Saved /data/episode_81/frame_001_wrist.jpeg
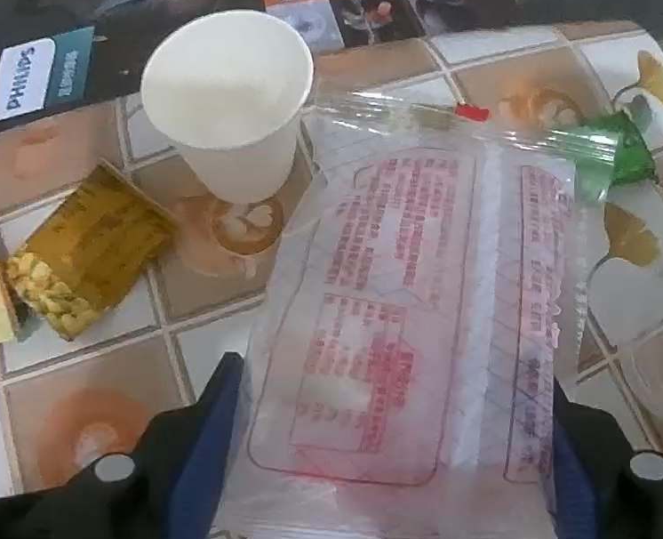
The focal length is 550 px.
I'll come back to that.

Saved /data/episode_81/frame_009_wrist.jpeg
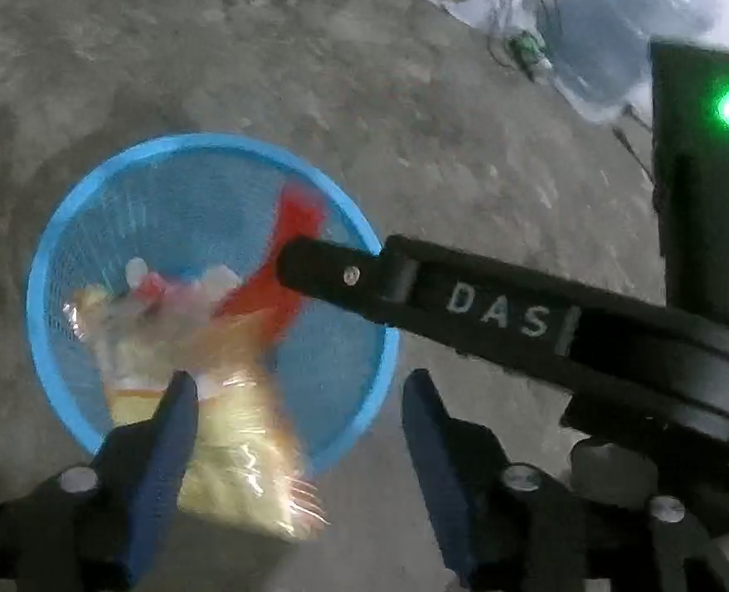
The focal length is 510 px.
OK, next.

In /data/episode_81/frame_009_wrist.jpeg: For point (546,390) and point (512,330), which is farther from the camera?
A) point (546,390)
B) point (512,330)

A

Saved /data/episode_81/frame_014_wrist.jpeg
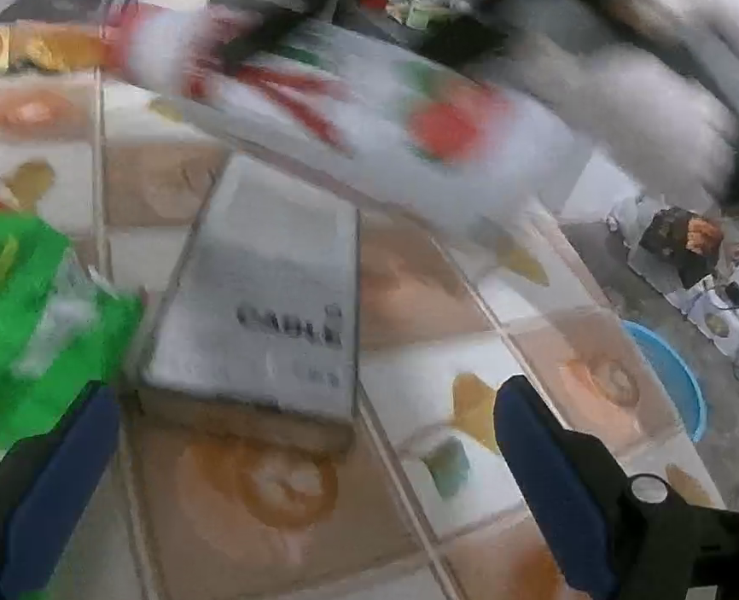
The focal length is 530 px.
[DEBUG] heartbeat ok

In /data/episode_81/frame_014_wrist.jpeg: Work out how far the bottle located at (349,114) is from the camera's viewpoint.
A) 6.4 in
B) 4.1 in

A

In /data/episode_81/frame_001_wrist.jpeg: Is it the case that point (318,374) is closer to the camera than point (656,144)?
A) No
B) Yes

B

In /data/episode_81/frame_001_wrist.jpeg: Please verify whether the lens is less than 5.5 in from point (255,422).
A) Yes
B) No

A

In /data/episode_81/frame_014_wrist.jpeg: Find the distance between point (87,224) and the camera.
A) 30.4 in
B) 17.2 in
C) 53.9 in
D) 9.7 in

D

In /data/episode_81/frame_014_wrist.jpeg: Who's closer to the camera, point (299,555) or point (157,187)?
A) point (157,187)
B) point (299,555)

B

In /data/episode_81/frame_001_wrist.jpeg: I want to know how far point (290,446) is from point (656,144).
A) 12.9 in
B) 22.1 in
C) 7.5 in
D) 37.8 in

A

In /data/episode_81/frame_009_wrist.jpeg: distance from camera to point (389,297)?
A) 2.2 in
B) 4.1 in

B

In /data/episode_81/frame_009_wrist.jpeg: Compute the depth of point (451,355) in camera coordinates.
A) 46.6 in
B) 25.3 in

B

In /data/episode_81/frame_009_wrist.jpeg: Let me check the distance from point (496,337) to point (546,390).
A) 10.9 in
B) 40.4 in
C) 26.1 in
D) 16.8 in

C

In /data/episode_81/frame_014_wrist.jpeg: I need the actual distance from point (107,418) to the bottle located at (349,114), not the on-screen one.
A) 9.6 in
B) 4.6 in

B

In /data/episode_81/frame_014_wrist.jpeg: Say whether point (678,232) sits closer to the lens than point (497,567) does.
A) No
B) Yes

A

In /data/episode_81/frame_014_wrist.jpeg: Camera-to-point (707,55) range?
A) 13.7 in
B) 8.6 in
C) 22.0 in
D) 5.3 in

D

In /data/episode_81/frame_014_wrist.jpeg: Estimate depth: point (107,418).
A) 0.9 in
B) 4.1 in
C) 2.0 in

B

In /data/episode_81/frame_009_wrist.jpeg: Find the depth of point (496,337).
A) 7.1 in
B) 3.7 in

B

